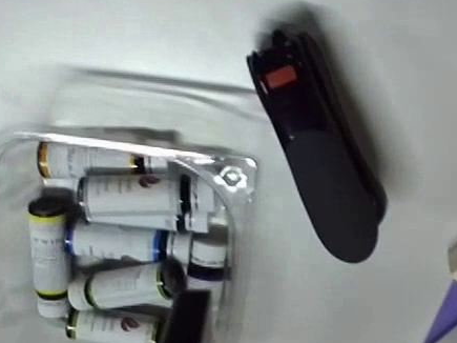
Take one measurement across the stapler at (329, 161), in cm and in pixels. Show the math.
Real size ≈ 13.4 cm
Edges: (275, 31), (369, 256)
Size in pixels = sqrt((369 - 275)^2 + (256 - 31)^2) = 244 px
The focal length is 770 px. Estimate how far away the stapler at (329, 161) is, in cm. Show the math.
Distance = focal length * real size / size in pixels = 770 * 13.4 / 244 = 42.3 cm
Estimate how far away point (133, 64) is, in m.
0.448
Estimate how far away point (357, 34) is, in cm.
43.1
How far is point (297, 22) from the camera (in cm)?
43.1
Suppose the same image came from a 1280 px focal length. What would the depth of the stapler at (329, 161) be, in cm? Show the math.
Distance = focal length * real size / size in pixels = 1280 * 13.4 / 244 = 70.3 cm
